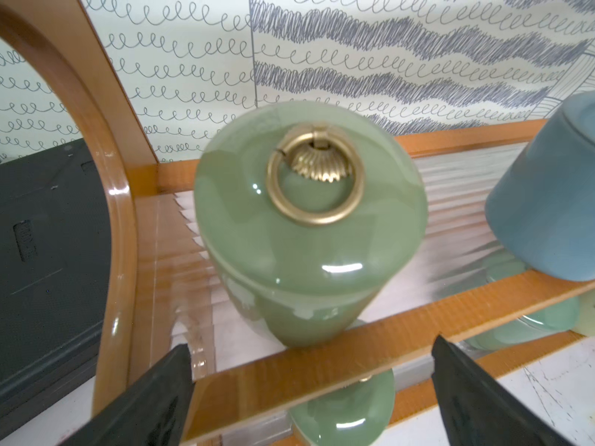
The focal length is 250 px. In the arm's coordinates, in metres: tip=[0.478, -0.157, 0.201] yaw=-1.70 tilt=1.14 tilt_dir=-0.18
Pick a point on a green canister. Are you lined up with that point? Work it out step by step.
Green canister: pixel (312, 203)
Where the gripper would land if lowered vertically: (308, 369)
Offset right in the picture ≈ -0.008 m
Offset up in the picture ≈ 0.019 m
Picture right, in the arm's axes = (cos(yaw), sin(yaw)) = (cos(-1.70), sin(-1.70)) = (-0.129, -0.992)
Picture up, in the arm's axes = (-sin(yaw), cos(yaw)) = (0.992, -0.129)
Move = offset right × picture right + offset up × picture up = -0.008 × (-0.129, -0.992) + 0.019 × (0.992, -0.129) = (0.020, 0.005) m
Target = tip + move = (0.478, -0.157) + (0.020, 0.005) = (0.498, -0.152) m
Distance to move = √(0.020² + 0.005²) = 0.021 m
Lined up (within 0.02 m)? 0.021 ≥ 0.02, so no
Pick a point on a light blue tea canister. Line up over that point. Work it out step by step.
Light blue tea canister: pixel (580, 205)
Where the gripper would land if lowered vertically: (308, 369)
Offset right in the picture ≈ 0.126 m
Offset up in the picture ≈ 0.059 m
Picture right, in the arm's axes = (cos(yaw), sin(yaw)) = (cos(-1.70), sin(-1.70)) = (-0.129, -0.992)
Picture up, in the arm's axes = (-sin(yaw), cos(yaw)) = (0.992, -0.129)
Move = offset right × picture right + offset up × picture up = 0.126 × (-0.129, -0.992) + 0.059 × (0.992, -0.129) = (0.042, -0.133) m
Target = tip + move = (0.478, -0.157) + (0.042, -0.133) = (0.520, -0.290) m
Distance to move = √(0.042² + (-0.133)²) = 0.139 m
Lined up before moving (within 0.02 m)? 0.139 ≥ 0.02, so no
